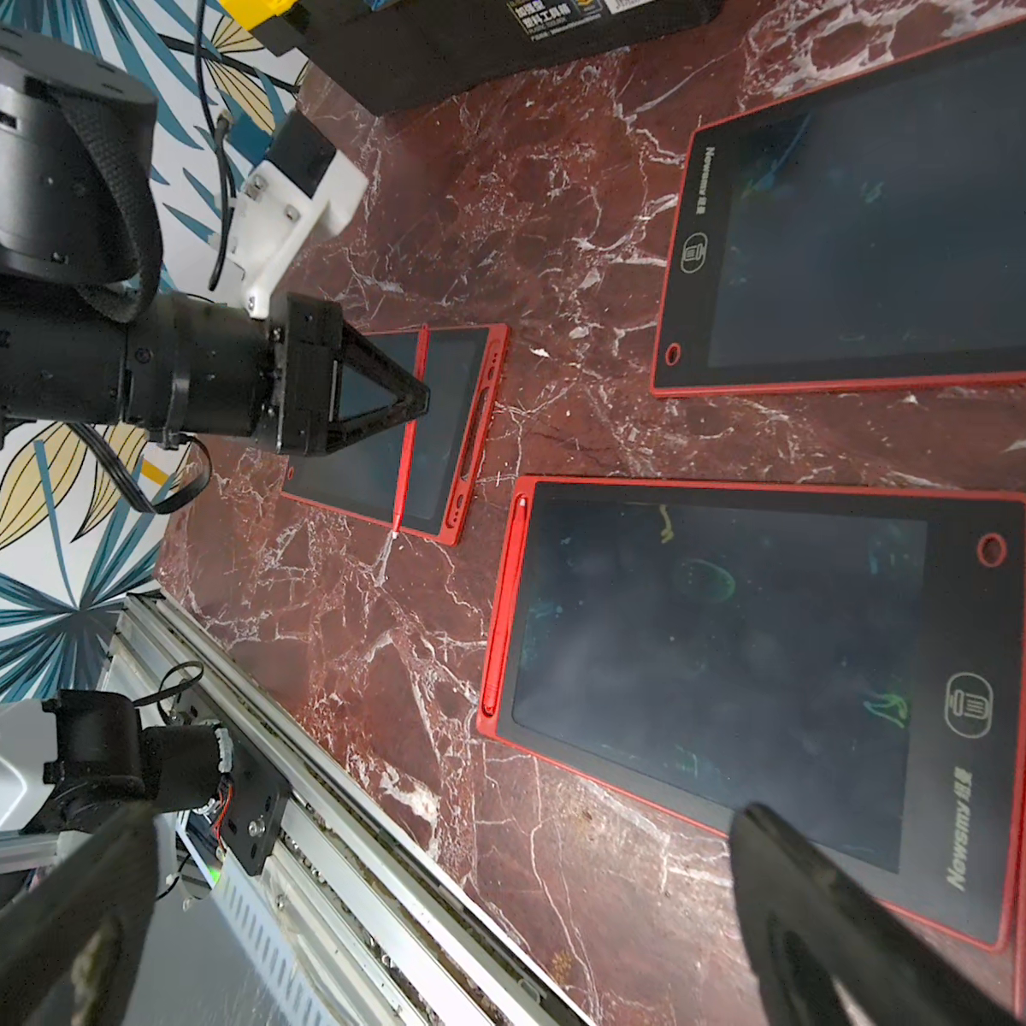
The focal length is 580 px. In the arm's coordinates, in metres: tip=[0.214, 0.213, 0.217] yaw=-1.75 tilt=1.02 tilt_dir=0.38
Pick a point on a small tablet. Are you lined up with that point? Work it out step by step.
Small tablet: pixel (746, 643)
Going straight down, the gripper lands at: (758, 772)
Gap right in the picture ≈ 0.003 m
Gap up in the picture ≈ 0.049 m
Picture right, in the arm's axes = (cos(yaw), sin(yaw)) = (cos(-1.75), sin(-1.75)) = (-0.178, -0.984)
Picture up, in the arm's axes = (-sin(yaw), cos(yaw)) = (0.984, -0.178)
Move = gap right * picture right + gap up * picture up = 0.003 * (-0.178, -0.984) + 0.049 * (0.984, -0.178) = (0.048, -0.012) m
Goal = tip + move = (0.214, 0.213) + (0.048, -0.012) = (0.262, 0.201) m
Distance to move = sqrt(0.048^2 + (-0.012)^2) = 0.049 m
Lined up (within 0.02 m)? 0.049 >= 0.02, so no
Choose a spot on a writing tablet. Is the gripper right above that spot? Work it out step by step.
Writing tablet: pixel (1003, 211)
Going straight down, the gripper lands at: (758, 772)
Gap right in the picture ≈ 0.120 m
Gap up in the picture ≈ 0.194 m
Picture right, in the arm's axes = (cos(yaw), sin(yaw)) = (cos(-1.75), sin(-1.75)) = (-0.178, -0.984)
Picture up, in the arm's axes = (-sin(yaw), cos(yaw)) = (0.984, -0.178)
Move = gap right * picture right + gap up * picture up = 0.120 * (-0.178, -0.984) + 0.194 * (0.984, -0.178) = (0.170, -0.153) m
Goal = tip + move = (0.214, 0.213) + (0.170, -0.153) = (0.384, 0.060) m
Distance to move = sqrt(0.170^2 + (-0.153)^2) = 0.229 m
Lined up (within 0.02 m)? 0.229 >= 0.02, so no
